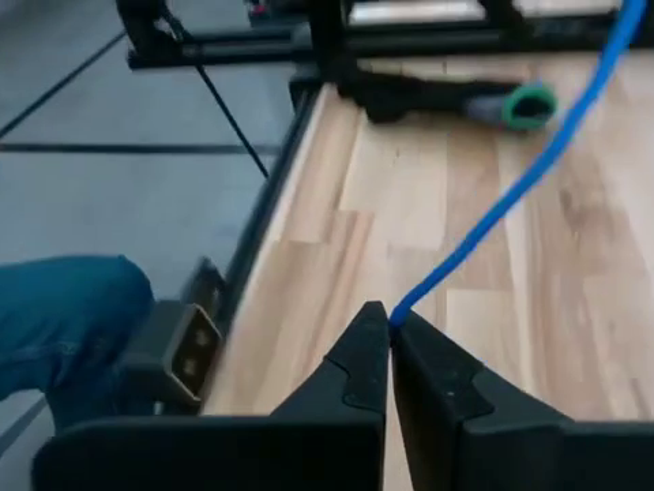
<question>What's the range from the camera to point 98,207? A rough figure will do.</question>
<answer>166 centimeters.</answer>
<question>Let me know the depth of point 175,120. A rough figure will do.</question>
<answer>201 centimeters.</answer>
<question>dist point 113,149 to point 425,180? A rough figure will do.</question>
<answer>188 centimeters.</answer>
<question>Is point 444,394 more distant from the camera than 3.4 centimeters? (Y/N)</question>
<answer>Y.</answer>
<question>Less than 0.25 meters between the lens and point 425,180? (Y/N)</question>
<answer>N.</answer>
